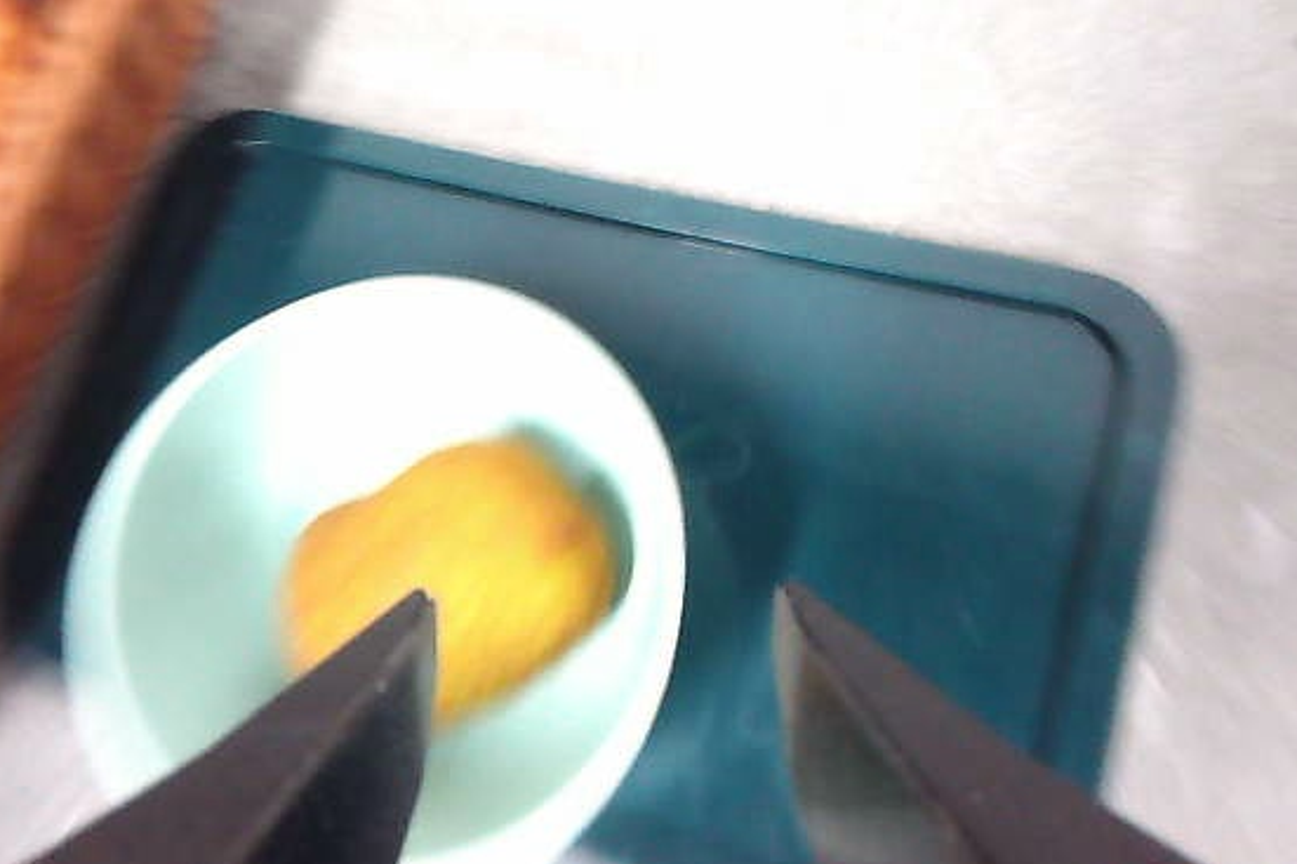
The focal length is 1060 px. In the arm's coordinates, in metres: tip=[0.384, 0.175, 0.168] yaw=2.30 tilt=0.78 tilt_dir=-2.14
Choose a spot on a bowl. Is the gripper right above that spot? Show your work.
Bowl: pixel (229, 516)
Spot straight below the gripper: (743, 706)
Gap right in the picture ≈ -0.110 m
Gap up in the picture ≈ 0.039 m
Picture right, in the arm's axes = (cos(yaw), sin(yaw)) = (cos(2.30), sin(2.30)) = (-0.666, 0.746)
Picture up, in the arm's axes = (-sin(yaw), cos(yaw)) = (-0.746, -0.666)
Move = gap right × picture right + gap up × picture up = -0.110 × (-0.666, 0.746) + 0.039 × (-0.746, -0.666) = (0.044, -0.108) m
Goal = tip + move = (0.384, 0.175) + (0.044, -0.108) = (0.428, 0.067) m
Distance to move = √(0.044² + (-0.108)²) = 0.117 m
Lined up (within 0.02 m)? 0.117 ≥ 0.02, so no
